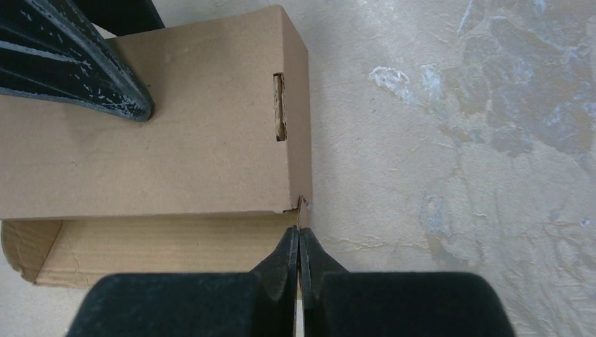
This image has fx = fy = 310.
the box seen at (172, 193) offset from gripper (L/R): Left 6 cm
